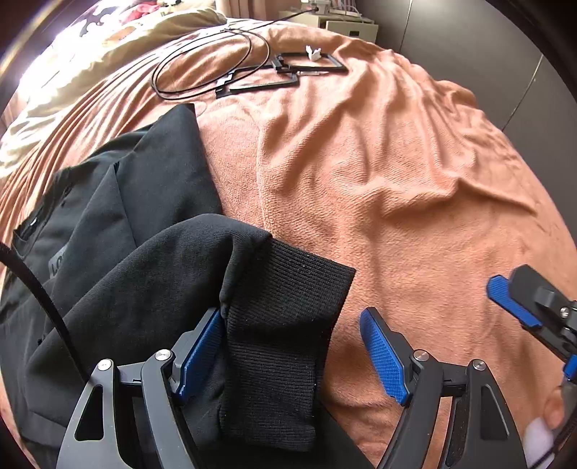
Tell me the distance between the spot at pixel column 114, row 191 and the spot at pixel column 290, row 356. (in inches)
Straight line: 7.8 in.

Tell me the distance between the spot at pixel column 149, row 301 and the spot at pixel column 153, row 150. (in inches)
Straight line: 6.2 in.

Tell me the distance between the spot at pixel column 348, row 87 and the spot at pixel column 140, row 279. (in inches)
Straight line: 11.3 in.

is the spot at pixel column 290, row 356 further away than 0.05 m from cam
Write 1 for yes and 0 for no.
1

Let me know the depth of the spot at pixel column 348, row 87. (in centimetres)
That's 21.2 cm.

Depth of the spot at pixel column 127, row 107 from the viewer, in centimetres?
Somewhere near 22.4 cm.

